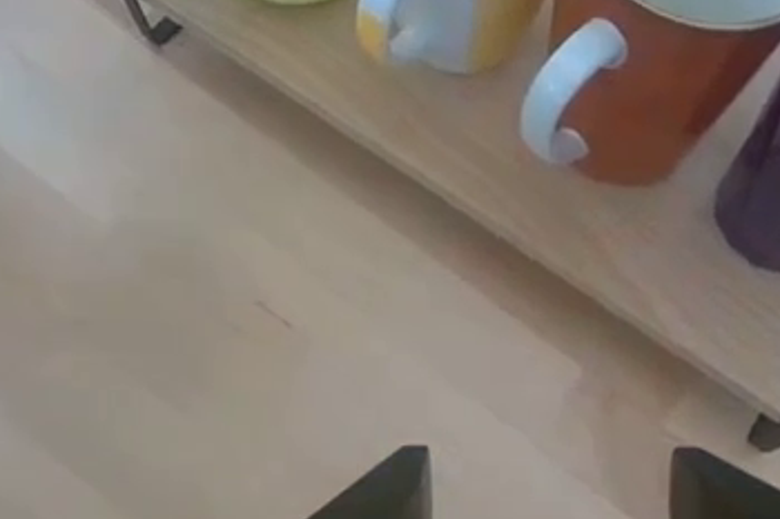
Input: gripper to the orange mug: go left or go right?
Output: right
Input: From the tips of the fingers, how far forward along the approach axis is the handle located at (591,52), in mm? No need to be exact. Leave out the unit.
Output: 174
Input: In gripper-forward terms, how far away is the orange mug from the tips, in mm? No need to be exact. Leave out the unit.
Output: 170
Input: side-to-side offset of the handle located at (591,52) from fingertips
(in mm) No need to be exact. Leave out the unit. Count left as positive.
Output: -22
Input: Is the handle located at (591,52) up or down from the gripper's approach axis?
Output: up
